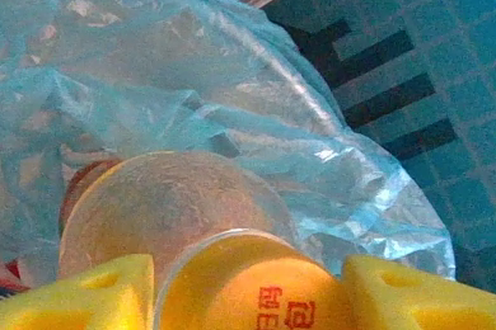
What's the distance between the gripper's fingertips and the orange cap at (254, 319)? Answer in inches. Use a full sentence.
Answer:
From the end effector fingertips to the orange cap at (254, 319) it is 0.6 in.
